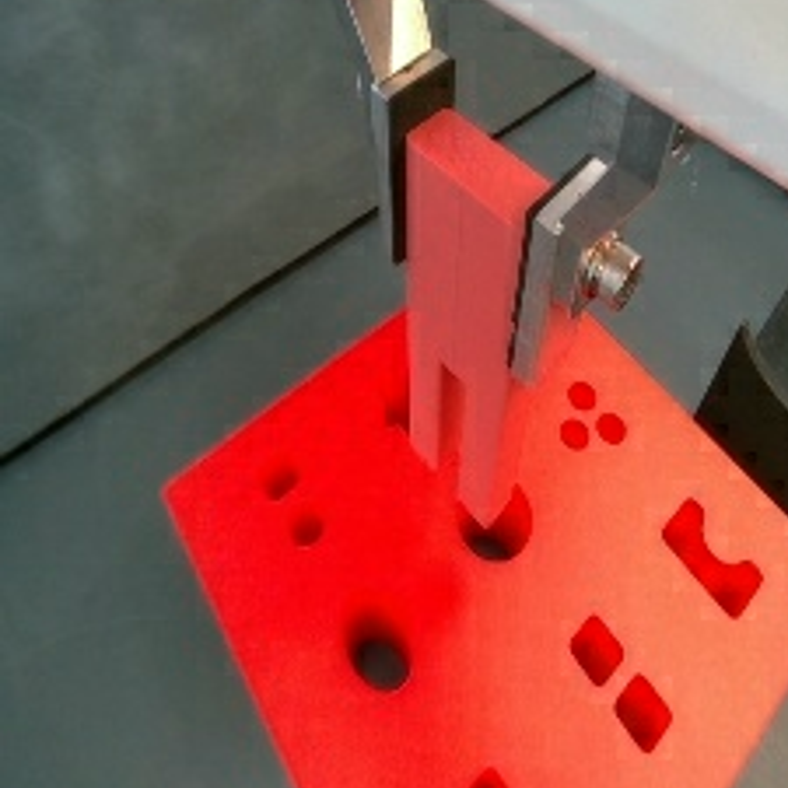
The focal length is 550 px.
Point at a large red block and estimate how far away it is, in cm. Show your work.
Location: (604, 663)
Edge pixels: (287, 772), (714, 448)
Span in pixels = sqrt((714 - 287)^2 + (772 - 448)^2) = 536 px
Physical span ≈ 22.8 cm
Distance = focal length * physical span / span in pixels = 550 * 22.8 / 536 = 23.4 cm
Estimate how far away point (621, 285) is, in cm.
10.4
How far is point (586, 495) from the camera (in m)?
0.264
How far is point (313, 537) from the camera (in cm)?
26.7
